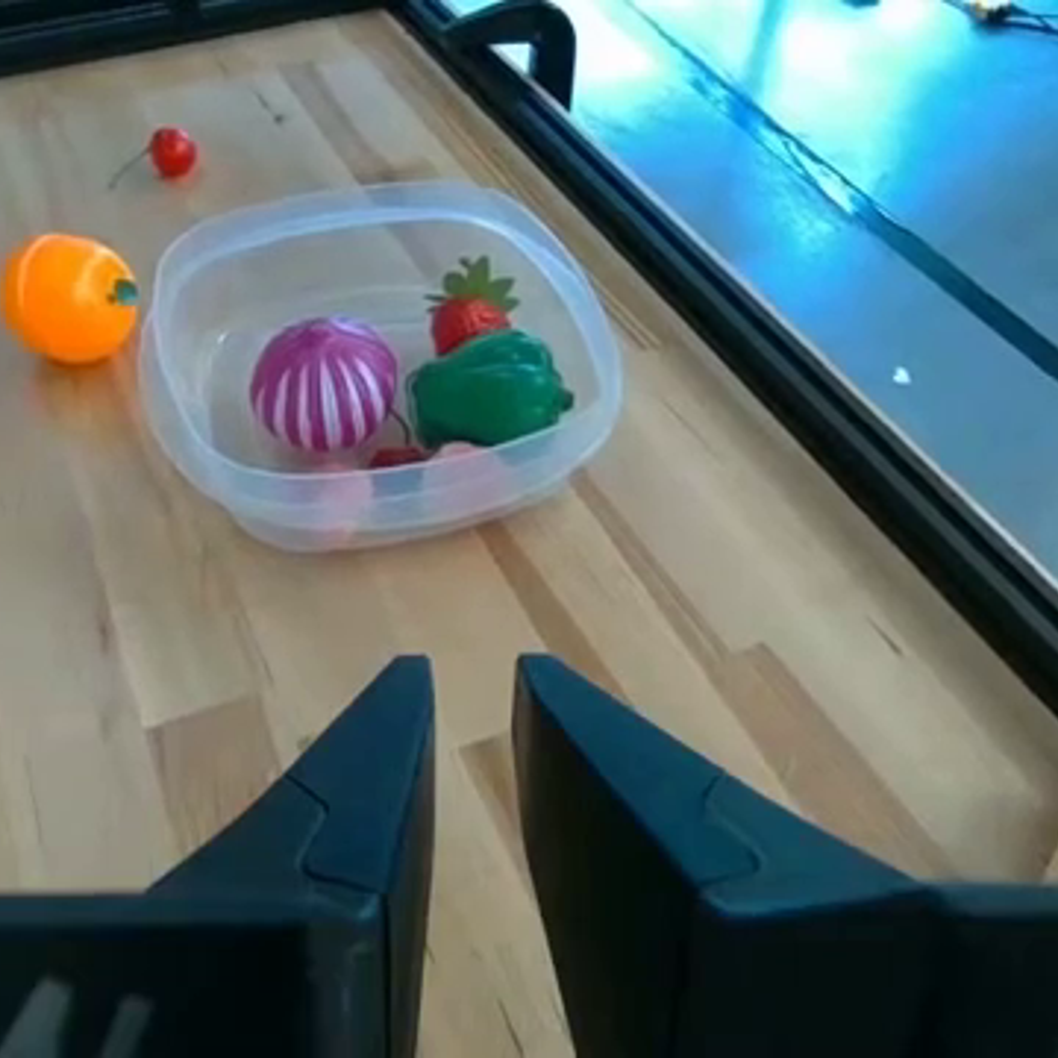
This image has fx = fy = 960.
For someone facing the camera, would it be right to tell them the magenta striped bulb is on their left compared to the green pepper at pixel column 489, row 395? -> no
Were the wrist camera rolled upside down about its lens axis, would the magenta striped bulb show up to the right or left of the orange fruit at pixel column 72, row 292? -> left
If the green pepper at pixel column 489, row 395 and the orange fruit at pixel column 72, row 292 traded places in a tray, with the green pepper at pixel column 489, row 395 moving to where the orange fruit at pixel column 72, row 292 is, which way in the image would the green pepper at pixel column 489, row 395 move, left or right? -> left
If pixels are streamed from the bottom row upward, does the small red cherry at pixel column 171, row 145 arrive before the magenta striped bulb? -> no
